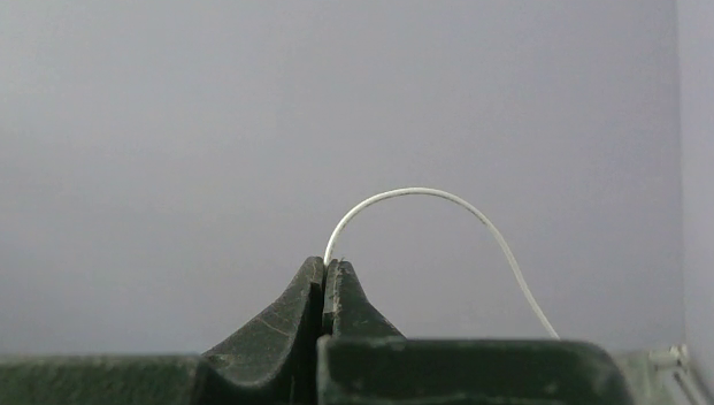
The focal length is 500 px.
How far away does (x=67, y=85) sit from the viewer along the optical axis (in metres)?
0.66

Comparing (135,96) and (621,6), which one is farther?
(135,96)

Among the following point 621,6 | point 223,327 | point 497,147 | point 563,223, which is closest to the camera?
point 621,6

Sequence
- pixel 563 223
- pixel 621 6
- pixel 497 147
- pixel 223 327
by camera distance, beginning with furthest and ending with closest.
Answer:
pixel 223 327, pixel 563 223, pixel 497 147, pixel 621 6

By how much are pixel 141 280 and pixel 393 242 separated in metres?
0.42

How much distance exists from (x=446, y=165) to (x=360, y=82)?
0.16m

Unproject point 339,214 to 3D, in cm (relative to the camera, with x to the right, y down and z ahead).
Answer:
(-2.5, 1.8, 72.7)

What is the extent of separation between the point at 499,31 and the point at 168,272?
0.61m

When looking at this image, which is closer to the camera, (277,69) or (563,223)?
(277,69)

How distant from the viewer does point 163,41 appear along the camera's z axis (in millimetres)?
626

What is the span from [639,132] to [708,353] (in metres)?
0.33

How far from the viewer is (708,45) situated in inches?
20.62

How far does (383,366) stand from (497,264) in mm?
744

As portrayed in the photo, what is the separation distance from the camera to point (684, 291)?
2.391 ft

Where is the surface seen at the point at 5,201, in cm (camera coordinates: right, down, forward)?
(-55.1, -0.1, 76.5)

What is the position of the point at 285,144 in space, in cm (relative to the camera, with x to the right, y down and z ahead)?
(-9.8, -7.9, 68.2)

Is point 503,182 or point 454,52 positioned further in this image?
point 503,182

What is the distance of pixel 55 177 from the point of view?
2.415 feet

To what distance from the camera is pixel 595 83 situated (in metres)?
0.61

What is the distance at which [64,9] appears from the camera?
2.015ft

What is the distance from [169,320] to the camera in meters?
0.85

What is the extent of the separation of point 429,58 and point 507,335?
18.14 inches

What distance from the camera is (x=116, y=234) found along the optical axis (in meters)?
0.78
